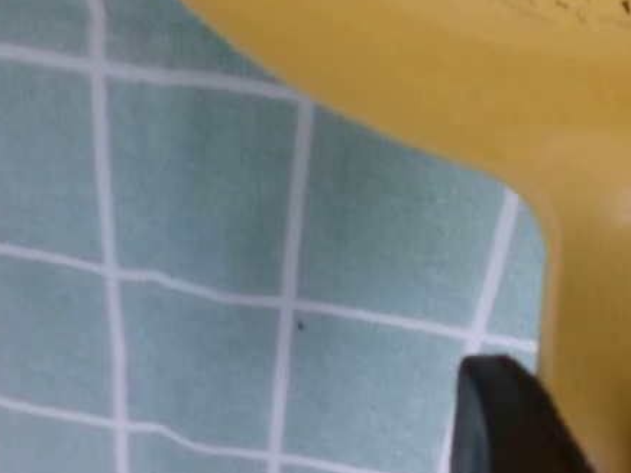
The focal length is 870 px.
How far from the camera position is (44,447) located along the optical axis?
0.240 m

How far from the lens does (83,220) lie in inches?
7.58

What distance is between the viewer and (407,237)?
0.178 metres

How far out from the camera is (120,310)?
205 millimetres

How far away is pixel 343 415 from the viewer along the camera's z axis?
21.1cm

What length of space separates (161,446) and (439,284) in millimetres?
93

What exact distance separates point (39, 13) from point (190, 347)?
85 millimetres

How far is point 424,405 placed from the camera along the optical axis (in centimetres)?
20.4

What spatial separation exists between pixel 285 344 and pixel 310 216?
0.123ft

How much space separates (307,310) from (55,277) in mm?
60

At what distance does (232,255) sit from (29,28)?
0.205 feet

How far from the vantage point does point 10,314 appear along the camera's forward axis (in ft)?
0.703

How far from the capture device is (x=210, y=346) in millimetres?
206

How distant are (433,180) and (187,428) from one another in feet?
0.324

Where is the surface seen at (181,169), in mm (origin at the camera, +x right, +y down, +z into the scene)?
(-28, -14, 180)

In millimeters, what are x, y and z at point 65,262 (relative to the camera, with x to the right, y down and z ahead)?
(-58, 6, 201)

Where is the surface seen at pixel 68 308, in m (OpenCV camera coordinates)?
(-0.059, 0.017, 0.209)

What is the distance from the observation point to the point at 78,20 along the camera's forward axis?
0.165 m
